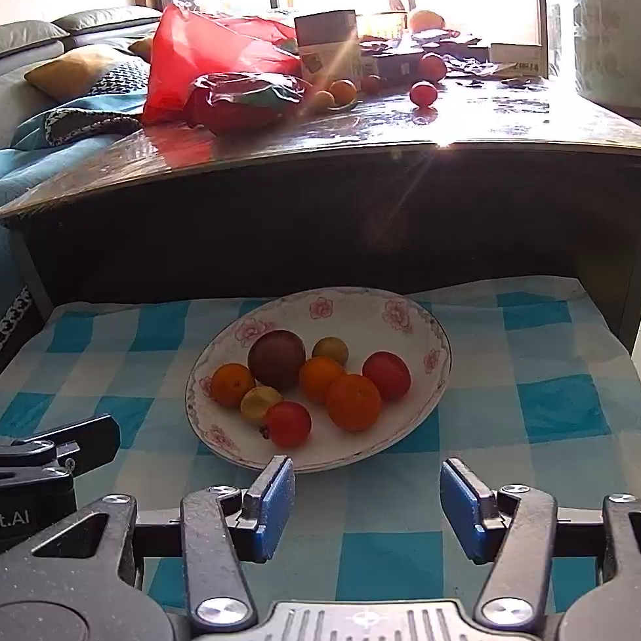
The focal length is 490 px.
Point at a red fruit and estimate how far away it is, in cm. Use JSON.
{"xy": [383, 369], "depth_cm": 31.0}
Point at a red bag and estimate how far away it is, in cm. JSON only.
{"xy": [193, 46], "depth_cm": 57.9}
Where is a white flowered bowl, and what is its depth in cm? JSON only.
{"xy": [372, 321], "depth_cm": 37.4}
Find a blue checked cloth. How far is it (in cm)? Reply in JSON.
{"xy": [543, 404], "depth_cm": 30.6}
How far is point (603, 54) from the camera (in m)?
2.062
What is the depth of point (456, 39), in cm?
81.9
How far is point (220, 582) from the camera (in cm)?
6.3
